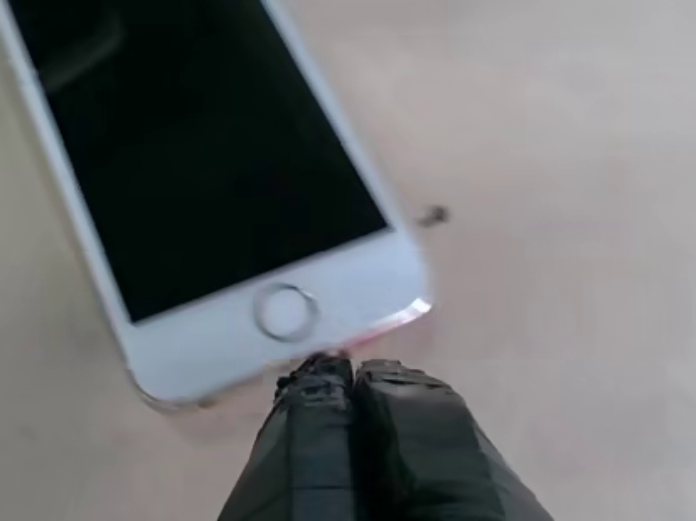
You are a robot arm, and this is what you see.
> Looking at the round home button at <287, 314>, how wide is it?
about 12 millimeters
